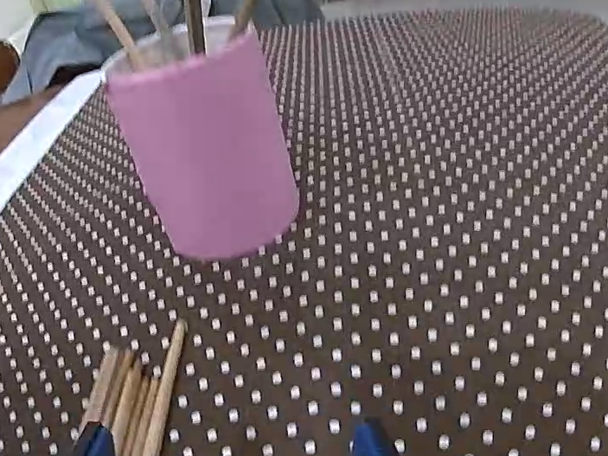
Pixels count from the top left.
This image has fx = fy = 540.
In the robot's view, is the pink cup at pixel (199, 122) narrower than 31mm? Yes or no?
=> no
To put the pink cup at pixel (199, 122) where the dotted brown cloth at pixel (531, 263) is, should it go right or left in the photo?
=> right
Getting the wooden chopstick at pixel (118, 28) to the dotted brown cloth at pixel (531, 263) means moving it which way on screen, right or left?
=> right
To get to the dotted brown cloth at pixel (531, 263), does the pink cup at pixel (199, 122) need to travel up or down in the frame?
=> down
